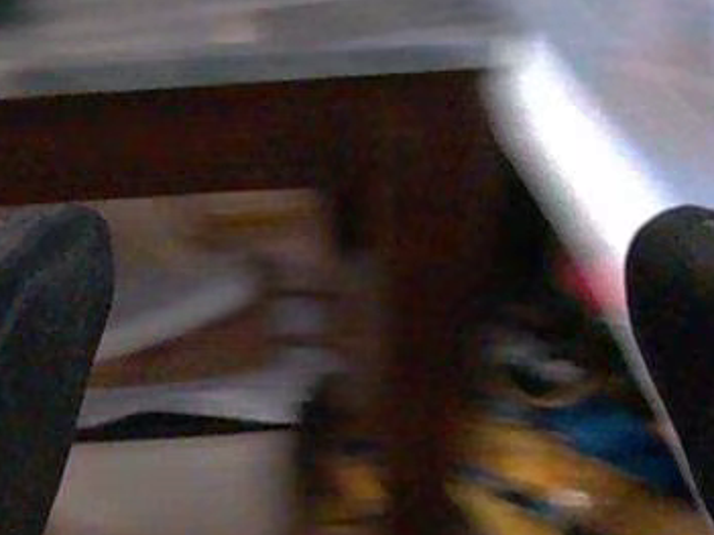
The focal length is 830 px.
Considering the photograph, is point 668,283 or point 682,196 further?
point 682,196

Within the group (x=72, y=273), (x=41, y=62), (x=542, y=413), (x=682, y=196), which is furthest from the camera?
(x=542, y=413)

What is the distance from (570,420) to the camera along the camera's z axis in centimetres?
83.6

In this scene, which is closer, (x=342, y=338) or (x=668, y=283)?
(x=668, y=283)

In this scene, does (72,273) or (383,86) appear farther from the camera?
(383,86)

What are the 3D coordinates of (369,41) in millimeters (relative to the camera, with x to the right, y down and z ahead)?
(5, -104, 374)

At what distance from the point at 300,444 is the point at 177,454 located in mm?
123

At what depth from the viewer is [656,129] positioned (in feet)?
0.950

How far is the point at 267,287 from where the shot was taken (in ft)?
2.958

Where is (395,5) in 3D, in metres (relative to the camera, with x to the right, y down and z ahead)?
(0.019, -0.133, 0.413)

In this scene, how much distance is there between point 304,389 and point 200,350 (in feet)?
0.368

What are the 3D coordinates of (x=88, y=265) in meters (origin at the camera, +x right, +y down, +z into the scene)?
(-0.030, 0.000, 0.091)

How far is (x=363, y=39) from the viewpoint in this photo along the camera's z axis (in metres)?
0.375

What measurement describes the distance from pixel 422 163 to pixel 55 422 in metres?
0.351

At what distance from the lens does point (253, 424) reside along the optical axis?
32.13 inches

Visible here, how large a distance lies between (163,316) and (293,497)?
250mm

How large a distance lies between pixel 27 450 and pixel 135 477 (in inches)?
32.19

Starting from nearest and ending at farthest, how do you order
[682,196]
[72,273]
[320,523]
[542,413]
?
[72,273] < [682,196] < [542,413] < [320,523]

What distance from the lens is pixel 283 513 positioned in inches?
35.55

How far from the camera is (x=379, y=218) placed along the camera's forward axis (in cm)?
44.3

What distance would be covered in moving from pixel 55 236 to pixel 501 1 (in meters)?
0.375

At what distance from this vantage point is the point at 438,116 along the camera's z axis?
1.318ft

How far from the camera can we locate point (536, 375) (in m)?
0.869
